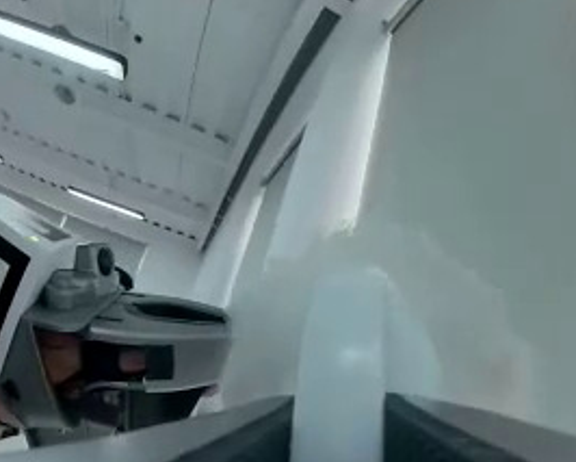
the depth at pixel (x=527, y=211)? No need to be exact.
0.4 m

dist pixel (x=570, y=85) to pixel (x=182, y=257)? No need to be exact.
6.5 m

how far pixel (x=198, y=107) from pixel (x=527, y=211)
No need to be exact.
2.7 m

how about pixel (x=68, y=142), is it farther than 2 m from the camera
(yes/no)
yes

Which is nearer to us in this shot, pixel (x=198, y=107) or pixel (x=182, y=257)?
pixel (x=198, y=107)

I'd like the distance from the camera to pixel (x=516, y=237). No need to be exact.
0.4 m

Depth estimate for pixel (x=252, y=174), please. No need to be exact.
3.0 m

